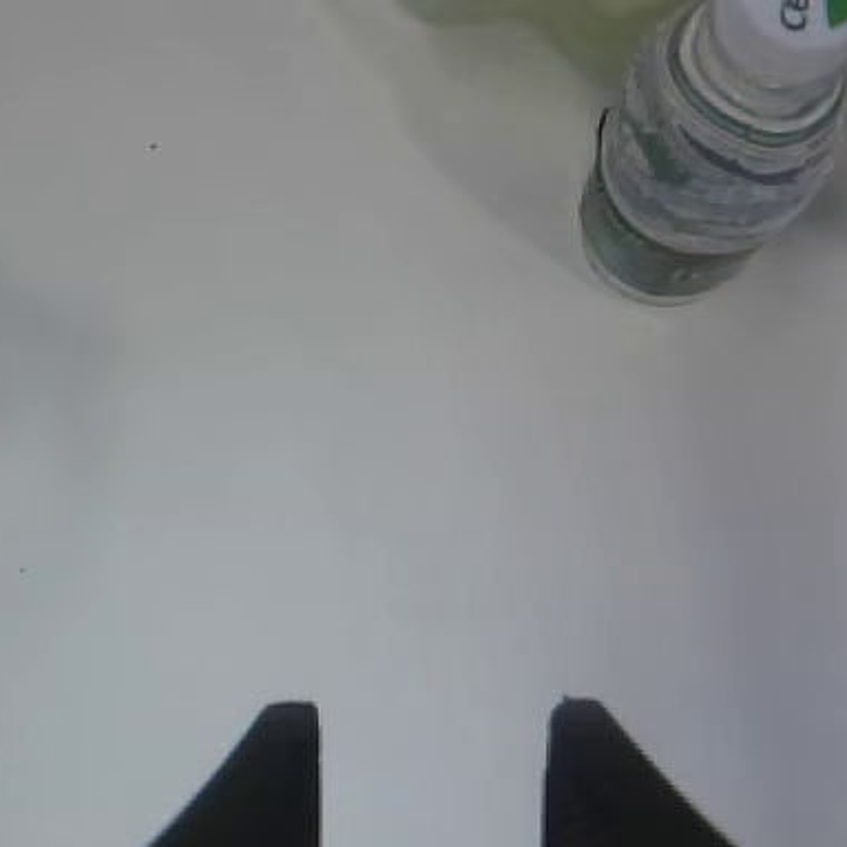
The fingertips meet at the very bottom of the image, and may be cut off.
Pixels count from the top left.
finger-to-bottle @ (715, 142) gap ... 19.2 centimeters.
